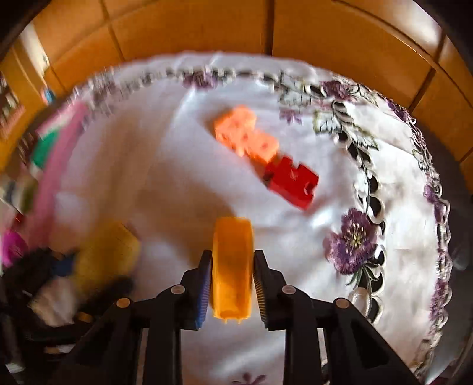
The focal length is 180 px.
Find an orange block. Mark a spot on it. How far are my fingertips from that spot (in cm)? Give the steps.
Where the fingertips would meet: at (234, 257), depth: about 12.9 cm
Orange block: at (232, 266), depth: about 10.1 cm
Ahead = object depth - fingertip depth = 10.1 - 12.9 = -2.8 cm
Right of the fingertips: about -0.1 cm
Down from the fingertips: about -0.3 cm
Straight-line distance = sqrt(ahead^2 + right^2 + down^2) = sqrt((-2.8)^2 + (-0.1)^2 + (-0.3)^2) = 2.8 cm
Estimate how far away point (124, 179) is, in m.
0.159
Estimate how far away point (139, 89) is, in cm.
22.3
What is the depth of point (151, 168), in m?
0.162
